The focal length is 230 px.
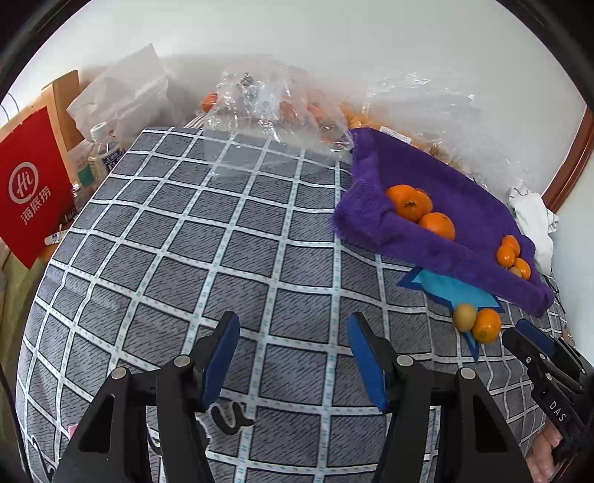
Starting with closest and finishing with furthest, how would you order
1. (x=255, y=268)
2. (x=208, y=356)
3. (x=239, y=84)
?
(x=208, y=356), (x=255, y=268), (x=239, y=84)

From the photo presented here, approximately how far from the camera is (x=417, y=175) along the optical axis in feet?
0.96

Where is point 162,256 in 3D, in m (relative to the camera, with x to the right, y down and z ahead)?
(-0.093, -0.001, 0.144)

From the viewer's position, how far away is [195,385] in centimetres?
6.5

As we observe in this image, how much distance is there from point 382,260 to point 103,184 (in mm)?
298

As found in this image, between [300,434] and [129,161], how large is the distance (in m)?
0.30

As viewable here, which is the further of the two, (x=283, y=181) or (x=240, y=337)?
(x=283, y=181)

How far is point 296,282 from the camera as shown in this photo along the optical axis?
15.8 centimetres

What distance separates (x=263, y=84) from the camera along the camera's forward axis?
241mm

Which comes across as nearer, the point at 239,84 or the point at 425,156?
the point at 239,84

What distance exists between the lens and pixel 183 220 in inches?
6.65

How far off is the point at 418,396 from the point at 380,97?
0.43m

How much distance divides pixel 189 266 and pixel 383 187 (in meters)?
0.17

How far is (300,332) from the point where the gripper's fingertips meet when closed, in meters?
0.01

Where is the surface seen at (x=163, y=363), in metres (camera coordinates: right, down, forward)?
(-0.073, 0.060, 0.104)

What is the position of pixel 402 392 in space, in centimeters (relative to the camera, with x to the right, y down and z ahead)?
(3.7, 4.6, 6.1)

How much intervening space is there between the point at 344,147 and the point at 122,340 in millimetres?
267

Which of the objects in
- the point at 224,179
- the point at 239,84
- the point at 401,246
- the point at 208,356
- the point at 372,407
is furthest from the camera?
the point at 239,84

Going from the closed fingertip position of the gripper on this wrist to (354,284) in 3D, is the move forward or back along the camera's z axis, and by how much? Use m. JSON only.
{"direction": "forward", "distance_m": 0.029}

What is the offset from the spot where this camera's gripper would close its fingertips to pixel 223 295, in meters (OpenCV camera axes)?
(-0.044, -0.010, 0.009)

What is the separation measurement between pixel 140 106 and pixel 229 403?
0.44 meters

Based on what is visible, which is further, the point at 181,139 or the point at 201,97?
the point at 201,97

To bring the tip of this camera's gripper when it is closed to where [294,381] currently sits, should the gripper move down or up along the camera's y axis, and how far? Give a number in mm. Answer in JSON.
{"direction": "down", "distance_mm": 36}

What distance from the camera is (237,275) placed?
15.0cm

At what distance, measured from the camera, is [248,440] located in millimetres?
90

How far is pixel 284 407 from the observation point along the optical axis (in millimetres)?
107

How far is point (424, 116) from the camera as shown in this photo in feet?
1.05
